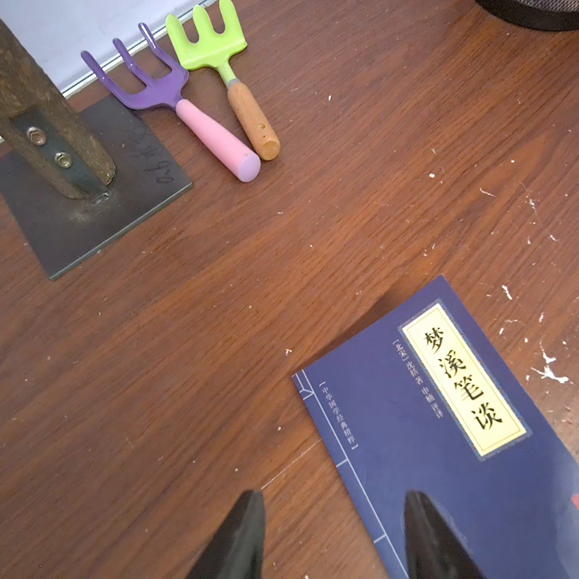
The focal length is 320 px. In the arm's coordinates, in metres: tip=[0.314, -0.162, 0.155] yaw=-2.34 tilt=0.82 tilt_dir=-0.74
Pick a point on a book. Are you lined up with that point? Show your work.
Book: pixel (373, 426)
Where the gripper would land if it went straight down: (341, 453)
Error right in the picture ≈ 0.023 m
Error up in the picture ≈ 0.017 m
Picture right, in the arm's axes = (cos(yaw), sin(yaw)) = (cos(-2.34), sin(-2.34)) = (-0.696, -0.718)
Picture up, in the arm's axes = (-sin(yaw), cos(yaw)) = (0.718, -0.696)
Move = error right * picture right + error up * picture up = 0.023 * (-0.696, -0.718) + 0.017 * (0.718, -0.696) = (-0.004, -0.028) m
Target = tip + move = (0.314, -0.162) + (-0.004, -0.028) = (0.310, -0.190) m
Distance to move = sqrt((-0.004)^2 + (-0.028)^2) = 0.028 m
Lined up (within 0.02 m)? 0.028 >= 0.02, so no
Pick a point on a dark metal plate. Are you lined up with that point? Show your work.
Dark metal plate: pixel (123, 215)
Where the gripper would land if it went straight down: (341, 453)
Error right in the picture ≈ -0.194 m
Error up in the picture ≈ 0.186 m
Picture right, in the arm's axes = (cos(yaw), sin(yaw)) = (cos(-2.34), sin(-2.34)) = (-0.696, -0.718)
Picture up, in the arm's axes = (-sin(yaw), cos(yaw)) = (0.718, -0.696)
Move = error right * picture right + error up * picture up = -0.194 * (-0.696, -0.718) + 0.186 * (0.718, -0.696) = (0.269, 0.010) m
Target = tip + move = (0.314, -0.162) + (0.269, 0.010) = (0.583, -0.152) m
Distance to move = sqrt(0.269^2 + 0.010^2) = 0.269 m
Lined up (within 0.02 m)? 0.269 >= 0.02, so no
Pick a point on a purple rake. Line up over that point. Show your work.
Purple rake: pixel (152, 85)
Where the gripper would land if it went straight down: (341, 453)
Error right in the picture ≈ -0.191 m
Error up in the picture ≈ 0.331 m
Picture right, in the arm's axes = (cos(yaw), sin(yaw)) = (cos(-2.34), sin(-2.34)) = (-0.696, -0.718)
Picture up, in the arm's axes = (-sin(yaw), cos(yaw)) = (0.718, -0.696)
Move = error right * picture right + error up * picture up = -0.191 * (-0.696, -0.718) + 0.331 * (0.718, -0.696) = (0.371, -0.093) m
Target = tip + move = (0.314, -0.162) + (0.371, -0.093) = (0.685, -0.255) m
Distance to move = sqrt(0.371^2 + (-0.093)^2) = 0.382 m
Lined up before the move (within 0.02 m)? 0.382 >= 0.02, so no
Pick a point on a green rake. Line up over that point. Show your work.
Green rake: pixel (206, 43)
Where the gripper would land if it went straight down: (341, 453)
Error right in the picture ≈ -0.138 m
Error up in the picture ≈ 0.378 m
Picture right, in the arm's axes = (cos(yaw), sin(yaw)) = (cos(-2.34), sin(-2.34)) = (-0.696, -0.718)
Picture up, in the arm's axes = (-sin(yaw), cos(yaw)) = (0.718, -0.696)
Move = error right * picture right + error up * picture up = -0.138 * (-0.696, -0.718) + 0.378 * (0.718, -0.696) = (0.367, -0.164) m
Target = tip + move = (0.314, -0.162) + (0.367, -0.164) = (0.681, -0.326) m
Distance to move = sqrt(0.367^2 + (-0.164)^2) = 0.402 m
Lined up before the move (within 0.02 m)? 0.402 >= 0.02, so no
